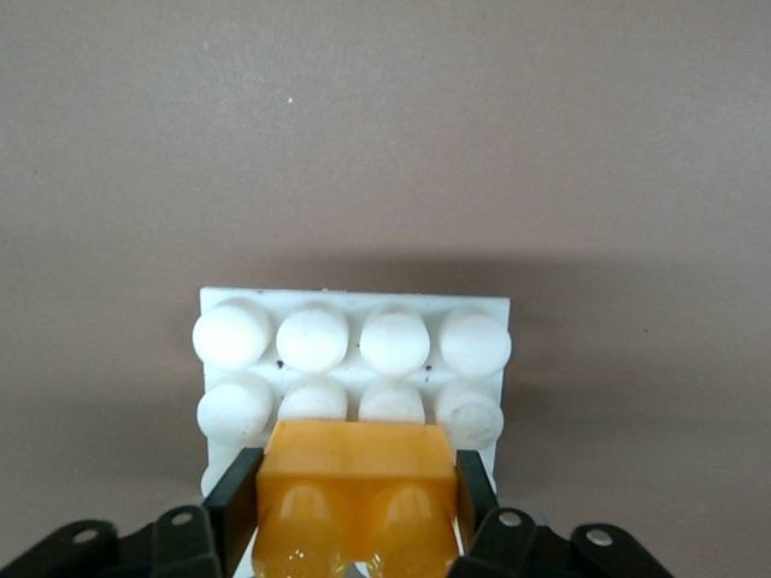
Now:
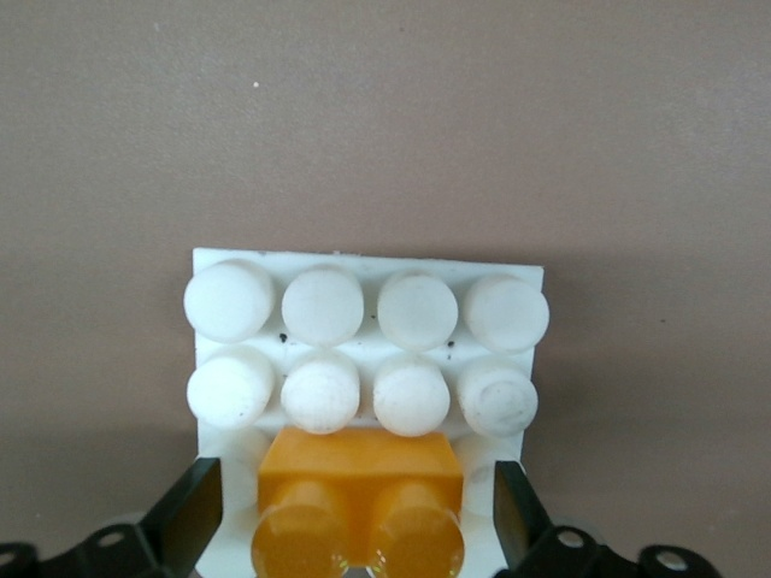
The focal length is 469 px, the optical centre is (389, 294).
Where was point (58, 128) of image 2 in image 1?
[114, 130]
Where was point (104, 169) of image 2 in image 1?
[152, 168]
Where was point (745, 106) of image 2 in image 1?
[730, 141]
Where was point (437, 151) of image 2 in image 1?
[449, 167]
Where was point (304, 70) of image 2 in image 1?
[333, 89]
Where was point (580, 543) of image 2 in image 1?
on the gripper
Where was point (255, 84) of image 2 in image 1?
[290, 100]
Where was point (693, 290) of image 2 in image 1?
[675, 305]
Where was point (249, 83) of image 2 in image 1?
[285, 99]
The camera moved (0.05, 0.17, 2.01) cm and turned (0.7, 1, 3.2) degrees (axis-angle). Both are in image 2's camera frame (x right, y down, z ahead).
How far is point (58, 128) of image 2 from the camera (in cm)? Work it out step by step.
Match in image 1: (114, 130)
Lens distortion: small
Corrected for the turn = (114, 130) rotated by (-0.7, -1, -3.2) degrees = (95, 151)
Shift in x = 95 − 58 = 37 px
Pixels from centre = 95 − 389 = -294 px
Depth = (focal length × move right − pixels from centre × move ahead) / shift = (469 × 0.05 − (-294) × 2.01) / 37 = (23.45 − (-590.94)) / 37 = 614.39 / 37 = 16.6 cm
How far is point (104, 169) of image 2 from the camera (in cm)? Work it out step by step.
Match in image 1: (152, 168)
Lens distortion: small
Corrected for the turn = (152, 168) rotated by (-0.7, -1, -3.2) degrees = (136, 187)
Shift in x = 136 − 104 = 32 px
Pixels from centre = 136 − 389 = -253 px
Depth = (focal length × move right − pixels from centre × move ahead) / shift = (469 × 0.05 − (-253) × 2.01) / 32 = (23.45 − (-508.53)) / 32 = 531.98 / 32 = 16.6 cm
